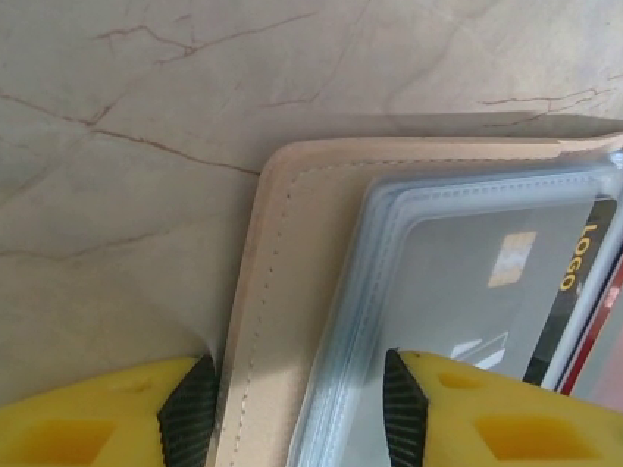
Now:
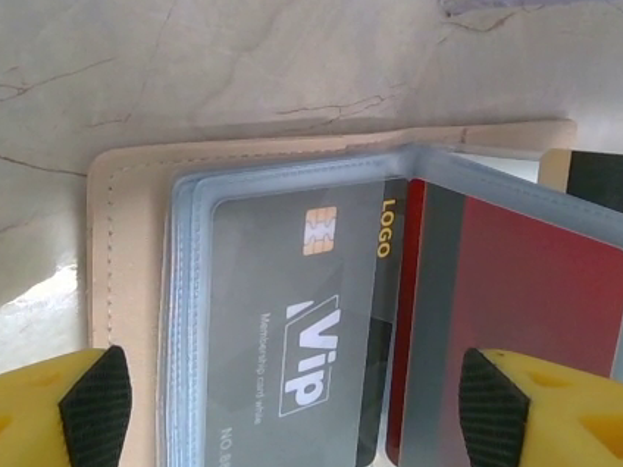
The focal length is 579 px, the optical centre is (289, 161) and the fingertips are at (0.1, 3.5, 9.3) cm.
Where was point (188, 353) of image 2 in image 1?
[337, 397]
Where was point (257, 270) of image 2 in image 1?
[435, 304]
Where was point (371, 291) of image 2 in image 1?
[540, 328]
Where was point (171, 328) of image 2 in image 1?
[325, 370]
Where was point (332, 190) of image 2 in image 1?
[537, 211]
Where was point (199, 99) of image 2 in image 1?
[402, 78]
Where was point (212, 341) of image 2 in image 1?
[365, 387]
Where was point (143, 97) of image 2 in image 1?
[338, 71]
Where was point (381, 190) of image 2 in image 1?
[587, 212]
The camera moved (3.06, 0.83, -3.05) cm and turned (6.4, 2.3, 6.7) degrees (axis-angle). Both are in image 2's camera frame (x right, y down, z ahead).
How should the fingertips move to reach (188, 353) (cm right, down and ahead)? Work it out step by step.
Match in image 1: (337, 397)
Lens distortion: small
With the camera's turn undone = (337, 397) rotated by (-6.4, -2.3, -6.7) degrees = (348, 469)
Disparity in x = 348 − 188 = 160 px
Pixels from centre = 348 − 289 = 59 px
Depth = (focal length × move right − pixels from centre × move ahead) ÷ disparity = (579 × 3.06 − 59 × (-3.05)) ÷ 160 = (1771.74 − (-179.95)) ÷ 160 = 1951.69 ÷ 160 = 12.2 cm
Right of the camera = (x − centre x) × depth ÷ focal length = (188 − 289) × 12.2 ÷ 579 = -2.1 cm
Down from the camera = (y − centre y) × depth ÷ focal length = (353 − 161) × 12.2 ÷ 579 = 4.0 cm
From the fingertips = (right, down, depth) − fingertips = (-2.1, 4.0, 12.2) − (0.1, 3.5, 9.3) = (-2.2, 0.5, 2.9) cm
If I closed now, would that point be between the fingertips? no
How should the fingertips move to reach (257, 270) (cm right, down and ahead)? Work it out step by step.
Match in image 1: (435, 304)
Lens distortion: small
With the camera's turn undone = (435, 304) rotated by (-6.4, -2.3, -6.7) degrees = (435, 356)
Disparity in x = 435 − 257 = 178 px
Pixels from centre = 435 − 289 = 146 px
Depth = (focal length × move right − pixels from centre × move ahead) ÷ disparity = (579 × 3.06 − 146 × (-3.05)) ÷ 178 = (1771.74 − (-445.3)) ÷ 178 = 2217.04 ÷ 178 = 12.5 cm
Right of the camera = (x − centre x) × depth ÷ focal length = (257 − 289) × 12.5 ÷ 579 = -0.7 cm
Down from the camera = (y − centre y) × depth ÷ focal length = (270 − 161) × 12.5 ÷ 579 = 2.4 cm
From the fingertips = (right, down, depth) − fingertips = (-0.7, 2.4, 12.5) − (0.1, 3.5, 9.3) = (-0.8, -1.1, 3.2) cm
If I closed now, would that point be between the fingertips? no
